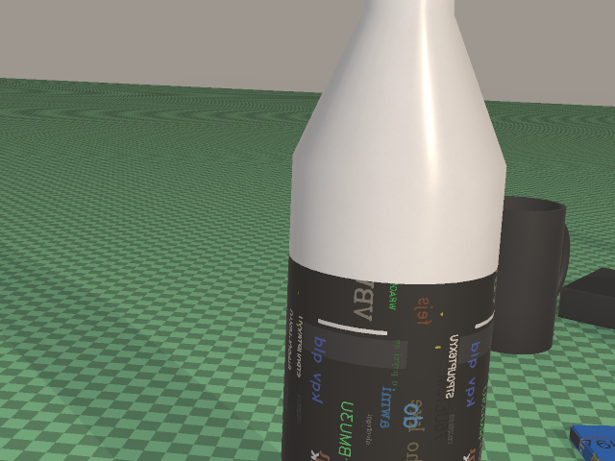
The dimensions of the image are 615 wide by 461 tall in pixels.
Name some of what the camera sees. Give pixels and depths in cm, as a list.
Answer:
- mug (529,275): 65.7 cm

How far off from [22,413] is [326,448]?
291 mm

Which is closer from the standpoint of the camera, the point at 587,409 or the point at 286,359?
the point at 286,359

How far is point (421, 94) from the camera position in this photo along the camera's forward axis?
279 millimetres

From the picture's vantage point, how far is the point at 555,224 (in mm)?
656

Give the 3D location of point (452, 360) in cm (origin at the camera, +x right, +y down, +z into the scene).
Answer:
(4.9, 4.4, 29.1)

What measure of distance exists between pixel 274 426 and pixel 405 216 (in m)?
0.280

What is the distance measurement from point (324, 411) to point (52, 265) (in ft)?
2.088

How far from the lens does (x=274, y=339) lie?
2.232 ft

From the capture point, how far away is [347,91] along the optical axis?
0.287 metres

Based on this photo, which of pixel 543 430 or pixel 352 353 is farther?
pixel 543 430

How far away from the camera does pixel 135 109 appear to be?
3.060 metres

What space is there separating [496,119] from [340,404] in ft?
10.236

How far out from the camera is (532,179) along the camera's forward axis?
5.479 ft

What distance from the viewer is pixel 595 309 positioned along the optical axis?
74.9 cm

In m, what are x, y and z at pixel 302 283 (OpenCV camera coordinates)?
(-0.002, 0.018, 0.300)

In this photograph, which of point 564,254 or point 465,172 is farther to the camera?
point 564,254

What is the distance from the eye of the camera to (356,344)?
28.7 cm
